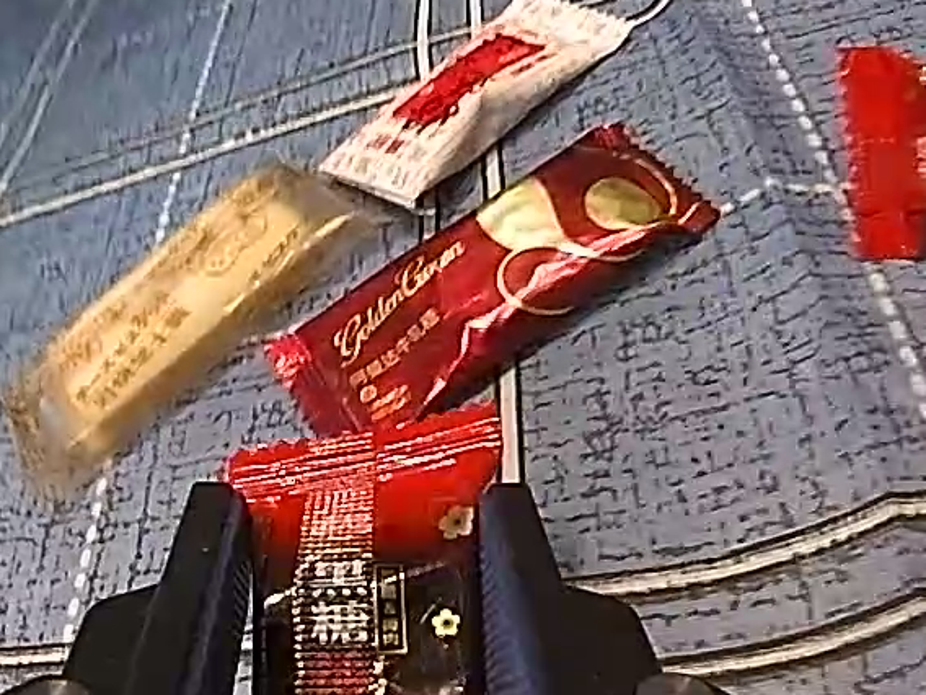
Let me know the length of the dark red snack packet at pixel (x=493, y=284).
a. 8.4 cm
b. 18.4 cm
a

